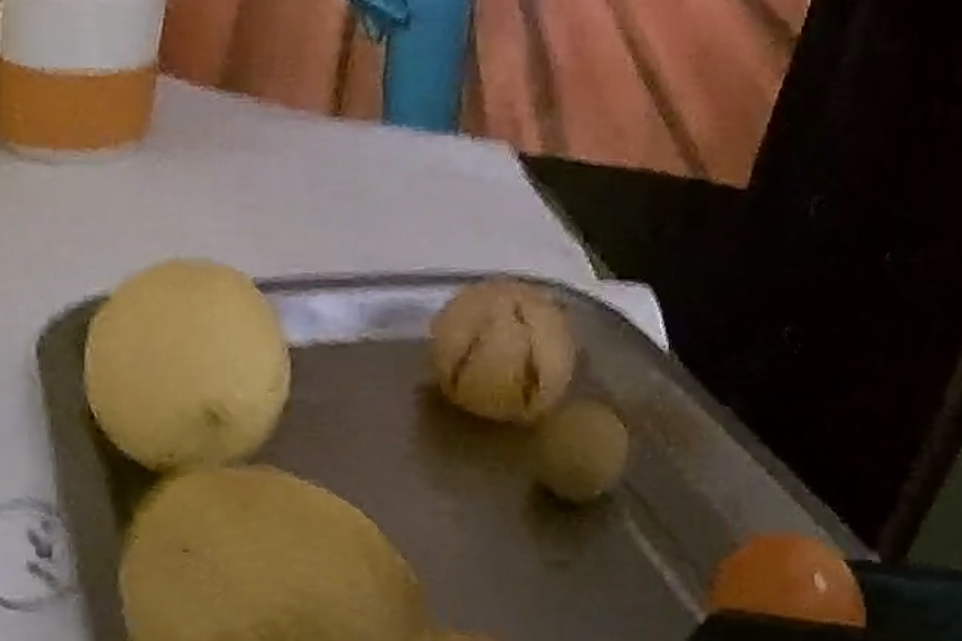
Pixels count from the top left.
(1) Which side edge of the image is the walnut not nearer to than the white-and-orange cup, right or left?
Solution: left
(2) If this image were rotated 180 degrees, on which side of the bigger yellow fruit seen at 271,601 would the walnut be, right or left?
Solution: left
(3) Sliding the white-and-orange cup straight sideways out of the frame, which way is the shorter trip, right or left?
Solution: left
(4) If the right half of the photo were blacked out, could you still see the bigger yellow fruit seen at 271,601?
Solution: yes
(5) First claim: the walnut is not nearer the camera than the bigger yellow fruit seen at 271,601. Second claim: the bigger yellow fruit seen at 271,601 is not nearer the camera than the walnut. Which is accurate, the second claim or the first claim?
Solution: the first claim
